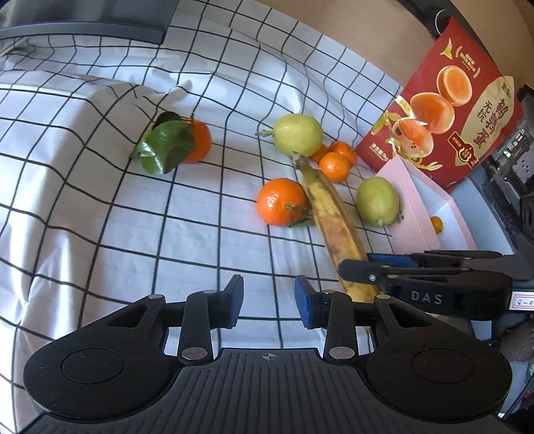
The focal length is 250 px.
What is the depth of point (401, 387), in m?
0.045
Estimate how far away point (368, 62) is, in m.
0.349
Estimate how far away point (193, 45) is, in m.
0.275
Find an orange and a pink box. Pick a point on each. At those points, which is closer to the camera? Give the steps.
Orange: at (280, 201), depth ≈ 21.9 cm
Pink box: at (407, 183), depth ≈ 33.0 cm
Comparison: 21.9 < 33.0
Closer to the camera: orange
